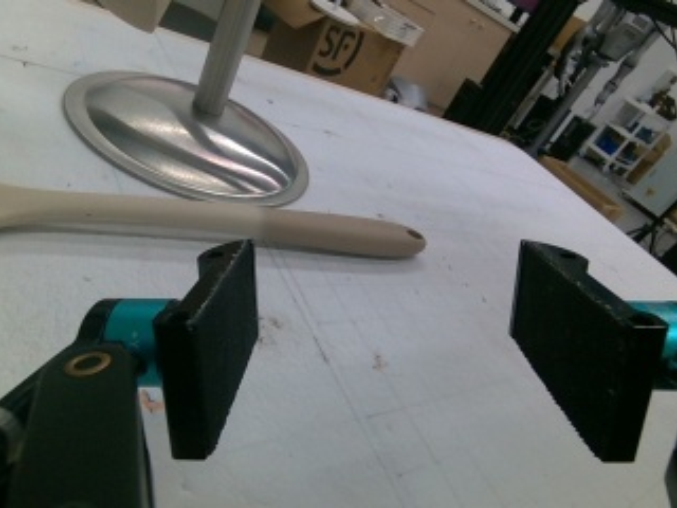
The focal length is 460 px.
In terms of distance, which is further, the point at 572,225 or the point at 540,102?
the point at 540,102

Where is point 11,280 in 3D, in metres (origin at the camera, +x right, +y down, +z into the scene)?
(-0.110, 0.009, 0.154)

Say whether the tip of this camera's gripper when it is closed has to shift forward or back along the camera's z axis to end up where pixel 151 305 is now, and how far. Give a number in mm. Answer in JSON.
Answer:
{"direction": "back", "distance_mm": 32}

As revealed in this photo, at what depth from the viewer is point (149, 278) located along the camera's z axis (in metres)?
0.183

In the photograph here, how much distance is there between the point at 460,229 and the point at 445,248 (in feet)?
0.157

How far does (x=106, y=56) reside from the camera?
32.0 cm

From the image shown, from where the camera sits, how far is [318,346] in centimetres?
19.7

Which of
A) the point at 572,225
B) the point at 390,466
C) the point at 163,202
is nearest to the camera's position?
the point at 390,466

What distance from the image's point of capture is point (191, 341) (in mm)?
70

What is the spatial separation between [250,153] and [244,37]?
2.63 inches

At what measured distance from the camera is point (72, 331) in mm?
151

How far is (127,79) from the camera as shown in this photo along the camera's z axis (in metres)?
0.294

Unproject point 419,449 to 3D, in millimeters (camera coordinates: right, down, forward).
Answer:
(32, 76, 178)

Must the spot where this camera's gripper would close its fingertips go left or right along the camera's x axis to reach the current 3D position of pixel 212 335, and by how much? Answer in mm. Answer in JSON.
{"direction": "left", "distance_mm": 32}

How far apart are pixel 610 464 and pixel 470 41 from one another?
3.459 m

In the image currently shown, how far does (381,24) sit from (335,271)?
189.3cm

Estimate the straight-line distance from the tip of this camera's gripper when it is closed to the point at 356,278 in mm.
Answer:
136

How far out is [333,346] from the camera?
7.90 inches

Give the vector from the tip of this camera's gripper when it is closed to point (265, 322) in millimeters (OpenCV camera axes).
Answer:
(-41, 21, 79)

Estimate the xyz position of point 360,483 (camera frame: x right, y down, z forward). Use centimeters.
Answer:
(0.8, 7.8, 15.6)

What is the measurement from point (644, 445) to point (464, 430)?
13.2cm

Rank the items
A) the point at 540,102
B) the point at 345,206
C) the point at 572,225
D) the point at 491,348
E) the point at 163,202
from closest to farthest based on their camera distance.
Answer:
the point at 163,202, the point at 491,348, the point at 345,206, the point at 572,225, the point at 540,102

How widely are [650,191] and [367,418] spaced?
4884 millimetres

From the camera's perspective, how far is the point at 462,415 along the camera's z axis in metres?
0.204

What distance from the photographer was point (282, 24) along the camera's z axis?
1.780 m

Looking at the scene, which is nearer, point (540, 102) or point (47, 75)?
point (47, 75)

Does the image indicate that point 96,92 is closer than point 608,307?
No
